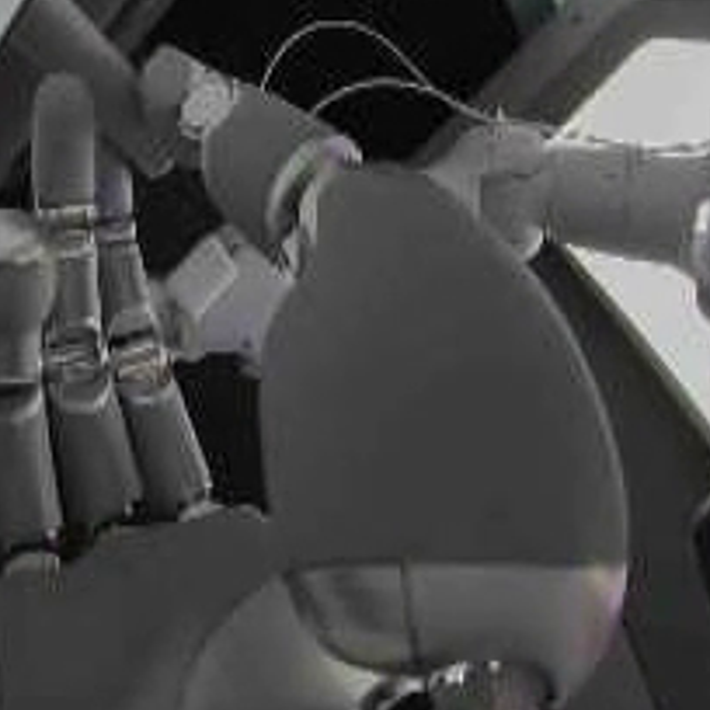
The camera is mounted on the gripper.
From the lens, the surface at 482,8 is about 9 feet away.
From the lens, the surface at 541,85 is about 8 feet away.
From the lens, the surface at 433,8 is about 8 feet away.
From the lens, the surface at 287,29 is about 8 feet away.
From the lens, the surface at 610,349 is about 6 feet away.
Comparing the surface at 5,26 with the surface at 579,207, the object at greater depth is the surface at 579,207.
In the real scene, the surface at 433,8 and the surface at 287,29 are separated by 3 feet, point to point.
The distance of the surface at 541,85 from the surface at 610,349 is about 5 feet.
